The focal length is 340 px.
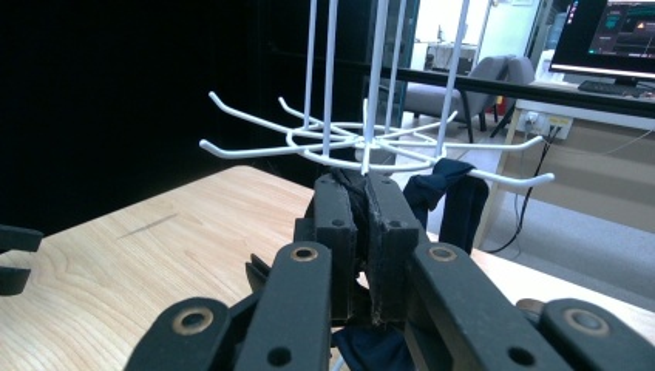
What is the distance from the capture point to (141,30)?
1009 millimetres

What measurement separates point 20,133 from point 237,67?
2.433 feet

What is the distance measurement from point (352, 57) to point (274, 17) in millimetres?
361

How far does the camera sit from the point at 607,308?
0.374 m

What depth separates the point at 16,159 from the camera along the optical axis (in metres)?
0.839

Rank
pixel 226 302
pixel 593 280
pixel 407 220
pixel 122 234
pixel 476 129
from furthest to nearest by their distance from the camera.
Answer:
pixel 476 129 → pixel 593 280 → pixel 122 234 → pixel 226 302 → pixel 407 220

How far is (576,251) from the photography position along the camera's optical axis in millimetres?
1583

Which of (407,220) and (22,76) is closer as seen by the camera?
(407,220)

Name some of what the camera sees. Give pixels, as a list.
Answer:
- dark cloth (451, 198)

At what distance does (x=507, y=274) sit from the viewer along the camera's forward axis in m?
0.419

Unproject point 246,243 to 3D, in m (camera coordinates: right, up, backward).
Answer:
(-0.106, -0.077, -0.445)

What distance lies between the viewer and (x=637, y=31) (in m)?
1.327

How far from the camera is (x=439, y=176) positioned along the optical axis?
6.51 inches

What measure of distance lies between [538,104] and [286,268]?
1.407 metres

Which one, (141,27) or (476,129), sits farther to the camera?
(476,129)

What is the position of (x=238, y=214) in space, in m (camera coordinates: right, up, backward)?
(-0.134, -0.044, -0.511)

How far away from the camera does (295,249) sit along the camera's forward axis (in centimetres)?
7.3
